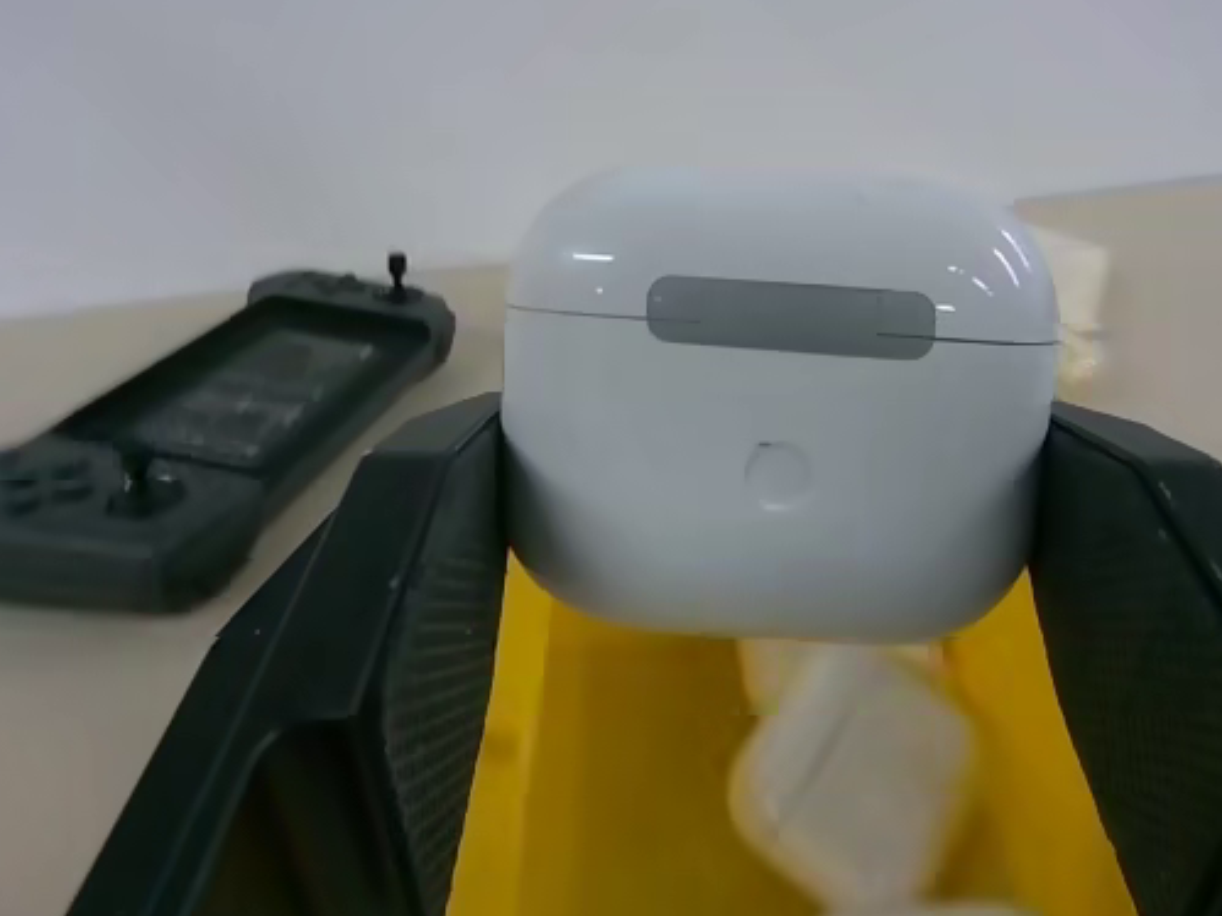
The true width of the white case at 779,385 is 5.0 centimeters.
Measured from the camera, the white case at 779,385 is 8.6 centimeters away.
